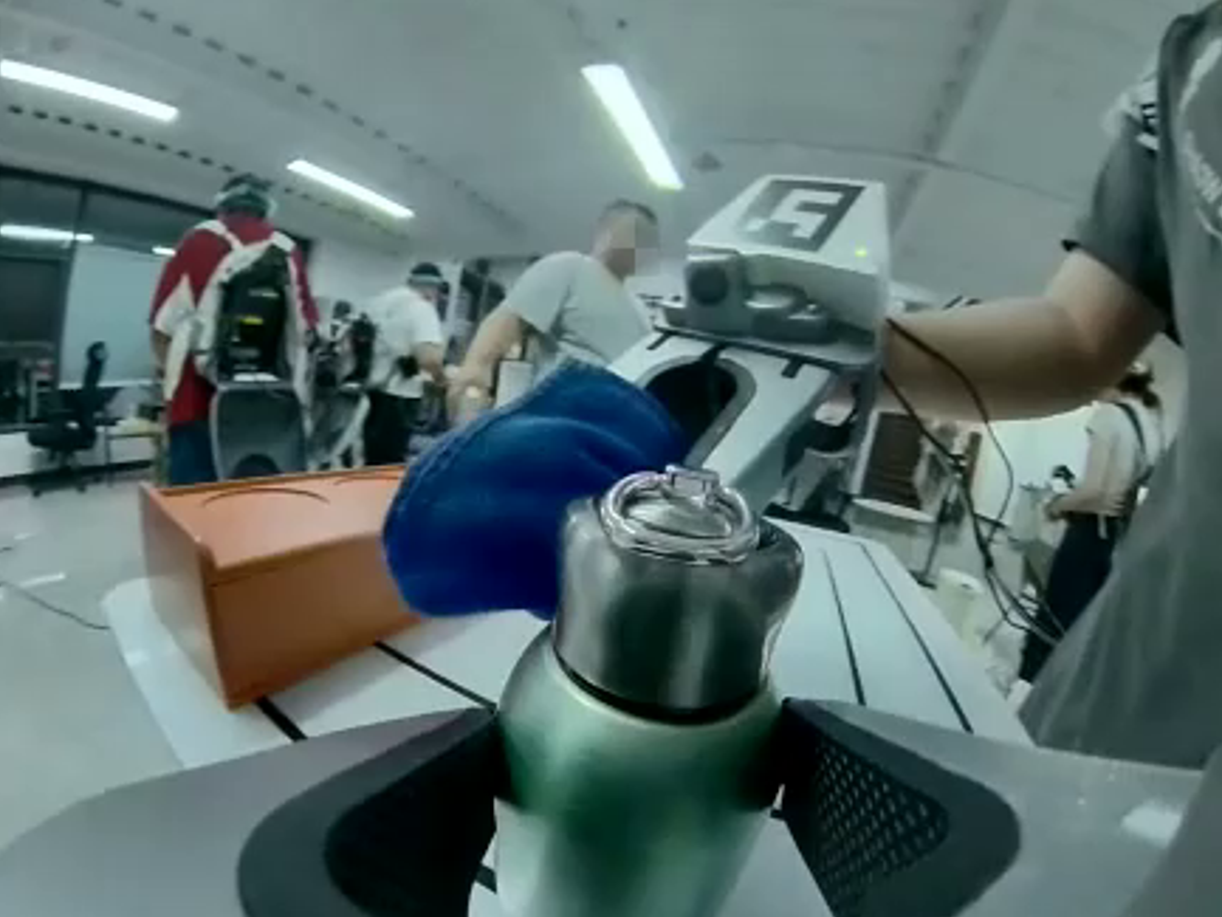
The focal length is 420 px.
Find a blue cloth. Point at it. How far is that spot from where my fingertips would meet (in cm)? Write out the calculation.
Where the fingertips would meet: pixel (671, 688), depth ≈ 11.0 cm
Blue cloth: pixel (481, 506), depth ≈ 10.0 cm
Forward = object depth - fingertip depth = 10.0 - 11.0 = -1.0 cm
Right of the fingertips ≈ -4.7 cm
Down from the fingertips ≈ -5.0 cm
Total distance = √(forward² + right² + down²) = √((-1.0)² + (-4.7)² + (-5.0)²) = 6.9 cm
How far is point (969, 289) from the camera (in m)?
3.344
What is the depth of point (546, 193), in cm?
349.1
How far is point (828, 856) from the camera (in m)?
0.066
